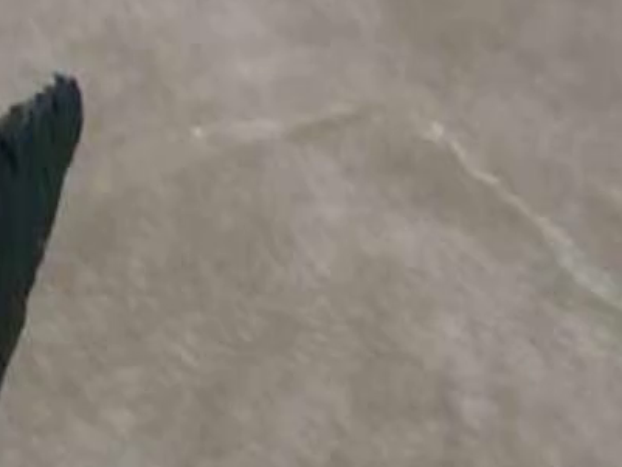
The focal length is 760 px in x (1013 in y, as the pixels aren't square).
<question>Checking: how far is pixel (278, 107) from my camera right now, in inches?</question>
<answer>29.8</answer>
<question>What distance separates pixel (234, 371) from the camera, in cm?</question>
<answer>55.4</answer>
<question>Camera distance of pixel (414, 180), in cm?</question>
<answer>71.6</answer>
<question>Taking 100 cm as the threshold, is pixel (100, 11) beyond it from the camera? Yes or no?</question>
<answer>no</answer>
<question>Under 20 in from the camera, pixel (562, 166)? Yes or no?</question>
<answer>no</answer>
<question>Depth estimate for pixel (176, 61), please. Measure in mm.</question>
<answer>784</answer>
